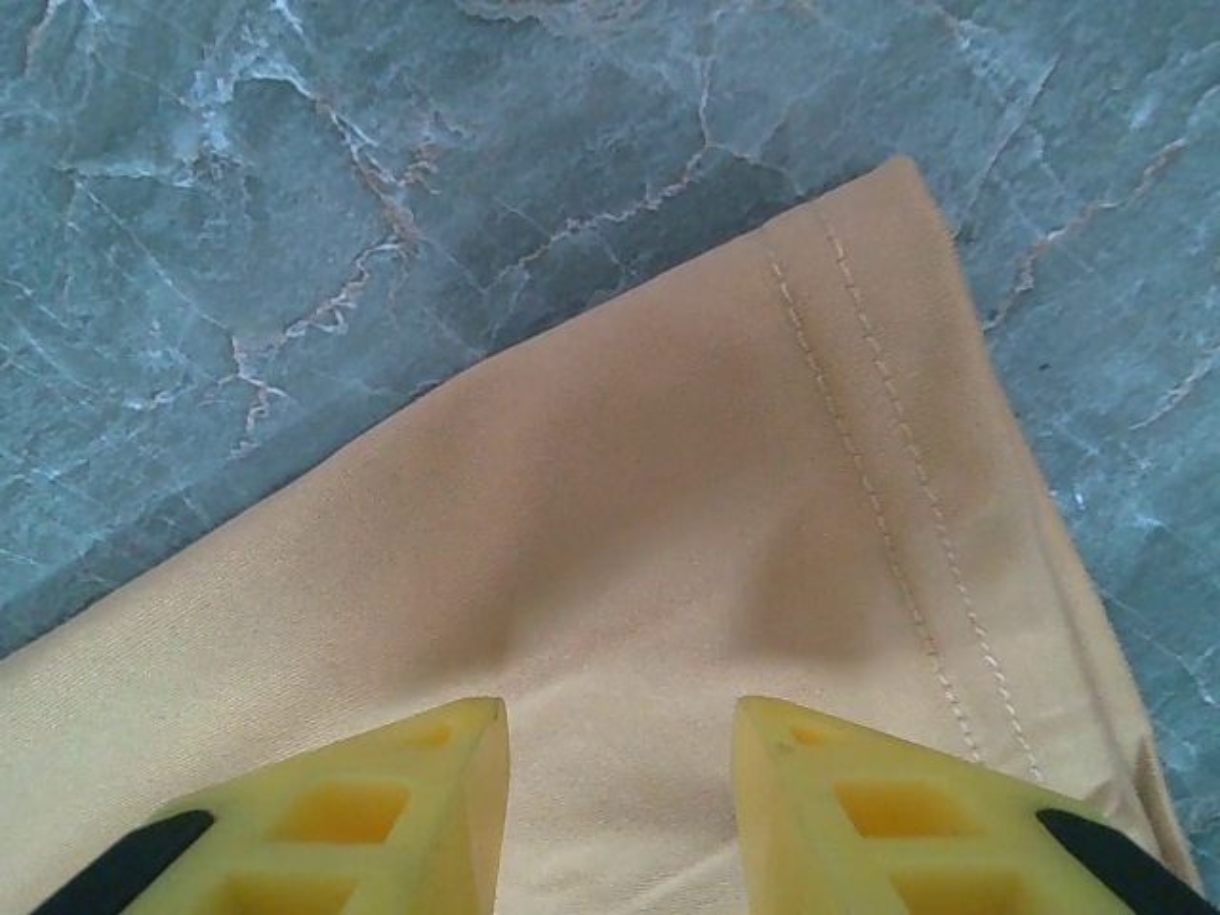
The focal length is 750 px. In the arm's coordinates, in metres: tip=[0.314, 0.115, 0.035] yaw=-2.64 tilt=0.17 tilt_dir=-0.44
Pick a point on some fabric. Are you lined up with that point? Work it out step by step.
Fabric: at (755, 477)
Spot straight below the gripper: (631, 661)
Error right in the image ≈ 0.015 m
Error up in the image ≈ 0.028 m
Image right, in the arm's axes = (cos(yaw), sin(yaw)) = (cos(-2.64), sin(-2.64)) = (-0.877, -0.481)
Image up, in the arm's axes = (-sin(yaw), cos(yaw)) = (0.481, -0.877)
Move = error right × image right + error up × image up = 0.015 × (-0.877, -0.481) + 0.028 × (0.481, -0.877) = (0.000, -0.032) m
New position = tip + move = (0.314, 0.115) + (0.000, -0.032) = (0.314, 0.083) m
Length of the move = √(0.000² + (-0.032)²) = 0.032 m
Lined up (within 0.02 m)? 0.032 ≥ 0.02, so no
